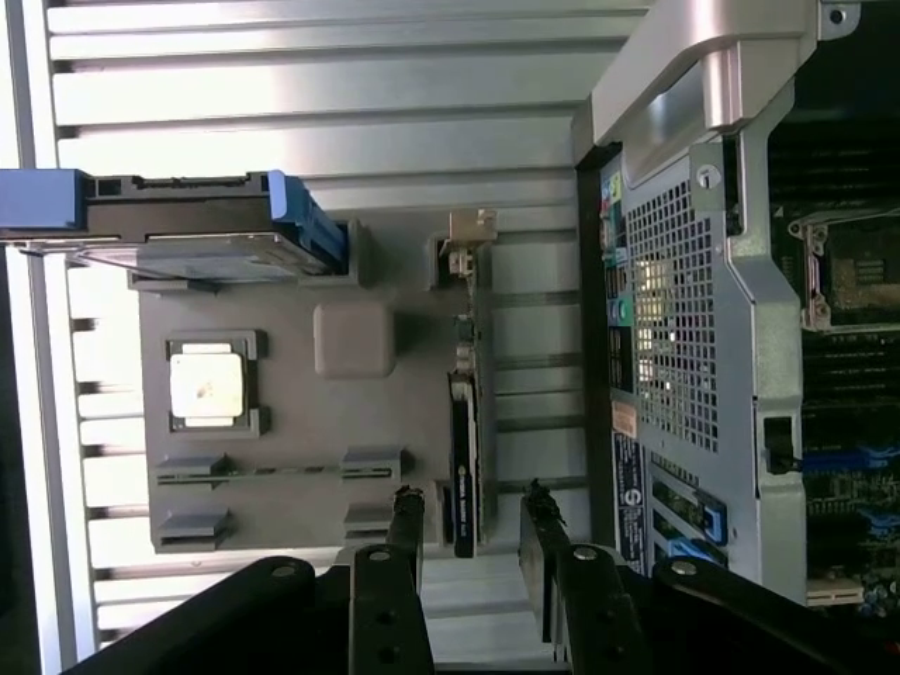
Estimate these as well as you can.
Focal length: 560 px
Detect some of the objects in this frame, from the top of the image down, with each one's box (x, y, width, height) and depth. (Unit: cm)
- silver computer case: [572, 0, 287, 602], 22.4 cm
- CPU processor chip: [170, 353, 75, 75], 32.6 cm

